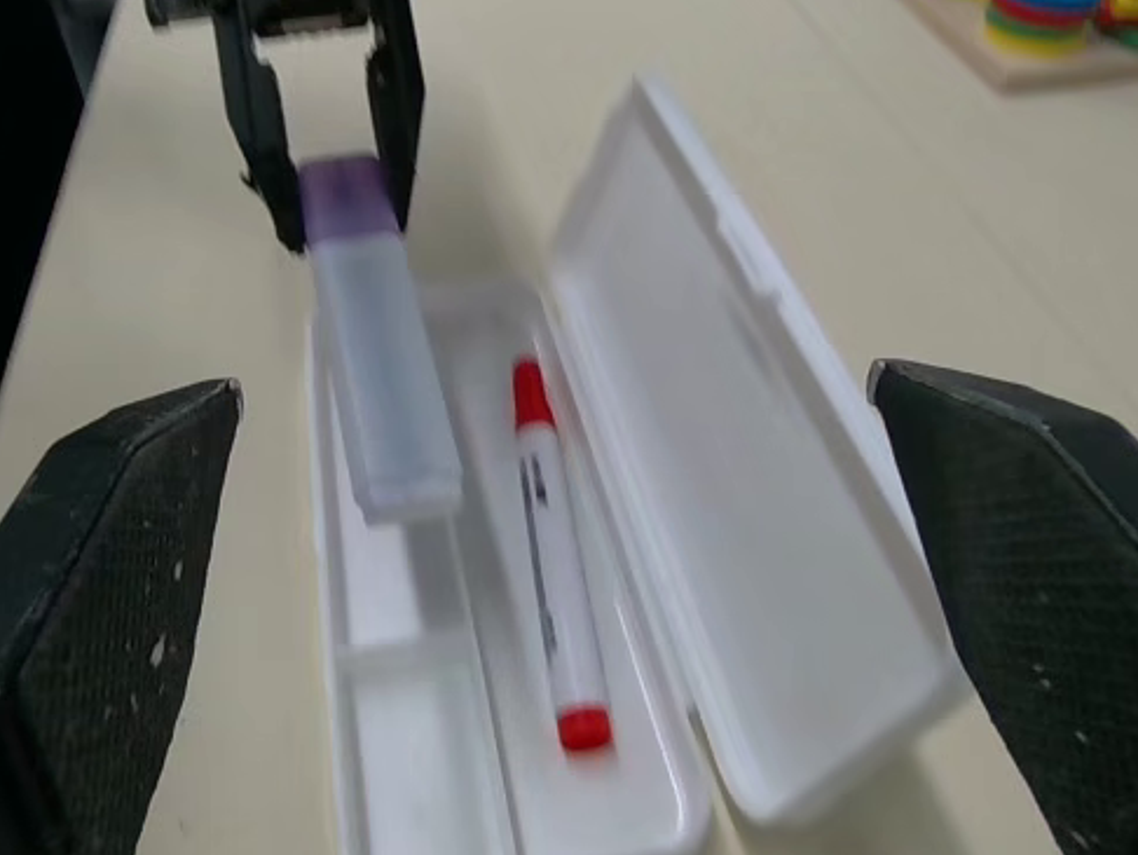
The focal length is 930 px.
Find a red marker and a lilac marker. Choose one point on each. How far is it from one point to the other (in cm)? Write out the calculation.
Red marker: pixel (579, 687), depth ≈ 24.1 cm
Lilac marker: pixel (385, 382), depth ≈ 22.2 cm
Offset in the image plane ≈ 9.5 cm
Depth offset = 24.1 - 22.2 = 1.9 cm
Distance = √(offset in the image plane² + depth offset²) = √(9.5² + 1.9²) = 9.7 cm
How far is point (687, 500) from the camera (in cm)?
25.5
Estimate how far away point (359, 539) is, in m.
0.28
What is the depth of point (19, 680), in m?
0.06
